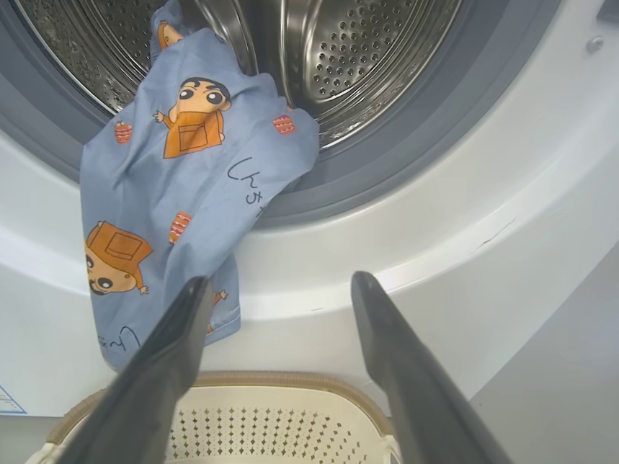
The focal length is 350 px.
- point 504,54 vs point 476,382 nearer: Point 504,54.
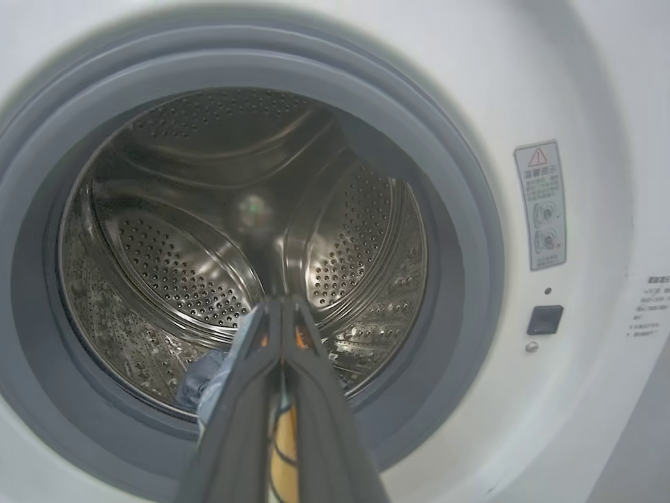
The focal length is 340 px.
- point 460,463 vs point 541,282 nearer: Point 541,282.
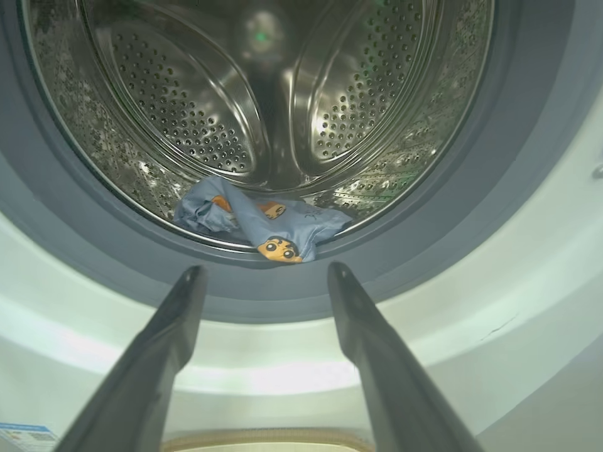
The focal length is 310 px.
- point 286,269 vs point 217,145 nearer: Point 286,269.
